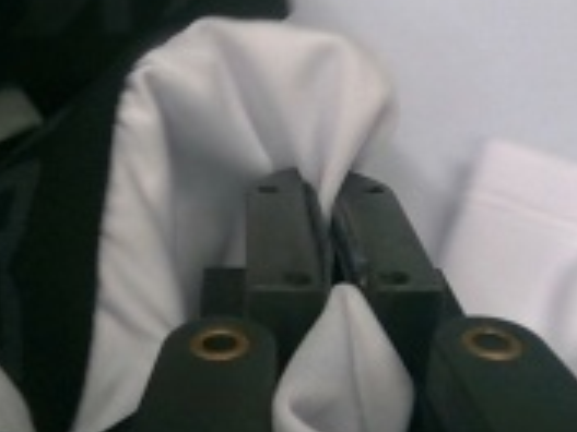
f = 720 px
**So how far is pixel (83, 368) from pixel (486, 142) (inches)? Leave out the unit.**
3.8

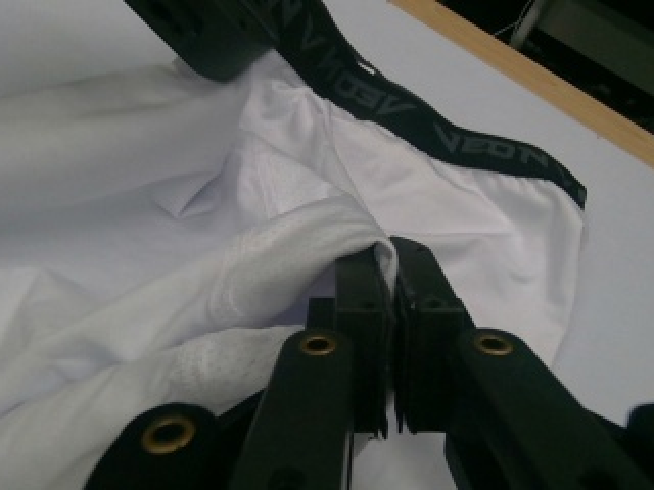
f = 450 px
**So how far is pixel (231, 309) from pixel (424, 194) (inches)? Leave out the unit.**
6.1

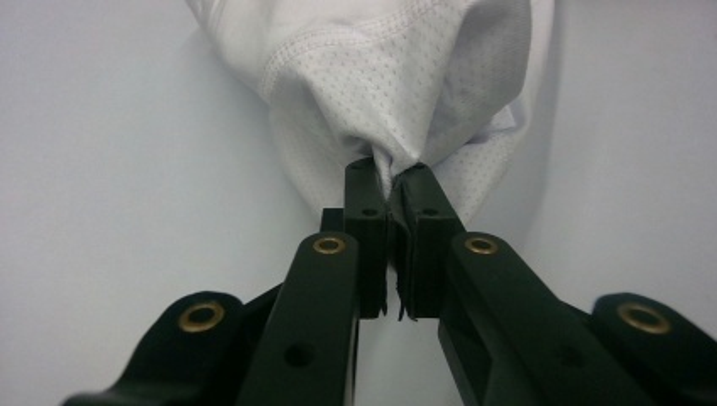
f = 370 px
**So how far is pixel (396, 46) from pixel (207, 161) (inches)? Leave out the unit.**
4.3

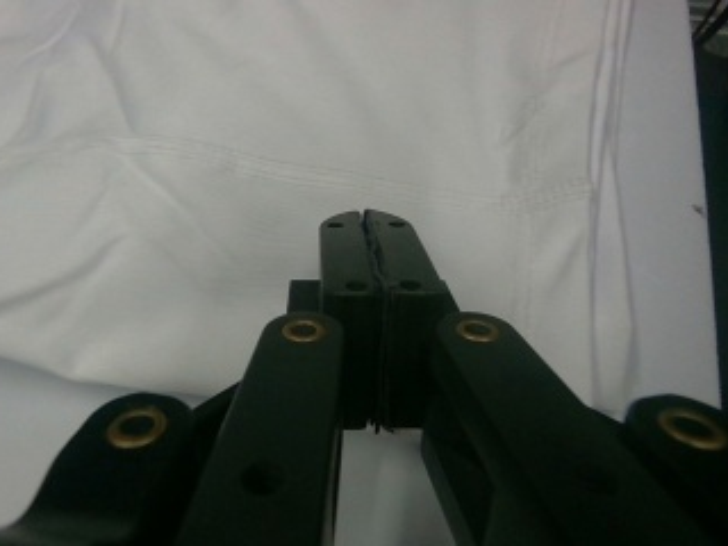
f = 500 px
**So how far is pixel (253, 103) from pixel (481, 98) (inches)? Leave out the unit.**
2.6

